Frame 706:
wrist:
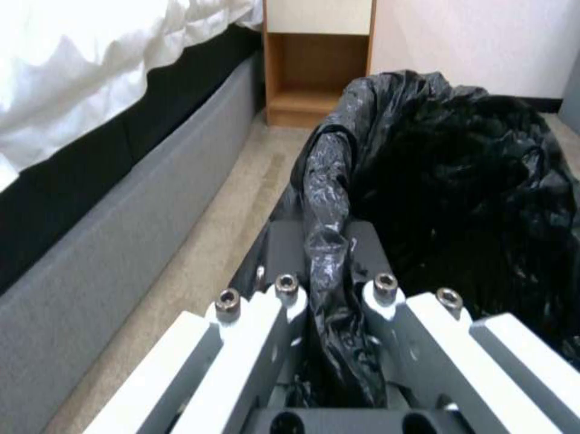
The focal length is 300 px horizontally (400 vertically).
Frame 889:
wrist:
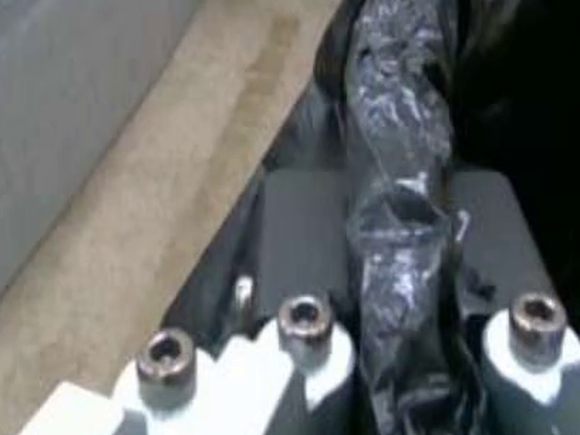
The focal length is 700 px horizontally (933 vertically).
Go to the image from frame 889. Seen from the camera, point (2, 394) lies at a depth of 0.613 meters.
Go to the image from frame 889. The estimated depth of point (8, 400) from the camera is 0.609 meters.
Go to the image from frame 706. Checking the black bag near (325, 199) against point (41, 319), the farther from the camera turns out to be point (41, 319).
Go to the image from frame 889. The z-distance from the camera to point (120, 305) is 0.680 meters.
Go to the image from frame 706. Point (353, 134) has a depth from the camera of 0.140 meters.
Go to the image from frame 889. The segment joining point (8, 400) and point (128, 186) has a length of 0.244 meters.
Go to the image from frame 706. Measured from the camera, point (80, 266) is 0.459 meters away.
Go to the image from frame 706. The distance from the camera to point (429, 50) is 1.302 meters.
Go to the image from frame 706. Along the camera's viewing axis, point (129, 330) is 0.567 meters out.
